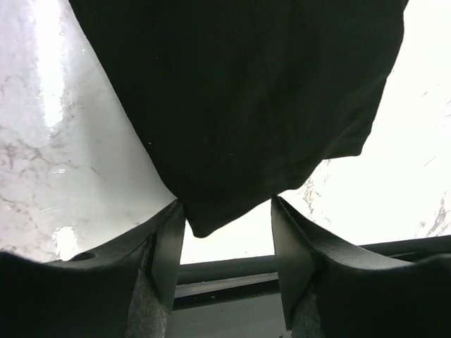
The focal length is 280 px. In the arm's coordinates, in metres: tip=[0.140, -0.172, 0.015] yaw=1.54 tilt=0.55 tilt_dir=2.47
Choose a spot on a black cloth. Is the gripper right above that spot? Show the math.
Black cloth: at (244, 91)
Spot straight below the gripper: (226, 204)
Offset right in the picture ≈ 0.010 m
Offset up in the picture ≈ 0.058 m
Picture right, in the arm's axes = (cos(yaw), sin(yaw)) = (cos(1.54), sin(1.54)) = (0.031, 1.000)
Picture up, in the arm's axes = (-sin(yaw), cos(yaw)) = (-1.000, 0.031)
Move = offset right × picture right + offset up × picture up = 0.010 × (0.031, 1.000) + 0.058 × (-1.000, 0.031) = (-0.058, 0.012) m
Goal = tip + move = (0.140, -0.172) + (-0.058, 0.012) = (0.082, -0.160) m
Length of the move = √((-0.058)² + 0.012²) = 0.059 m
Lined up (within 0.02 m)? 0.059 ≥ 0.02, so no
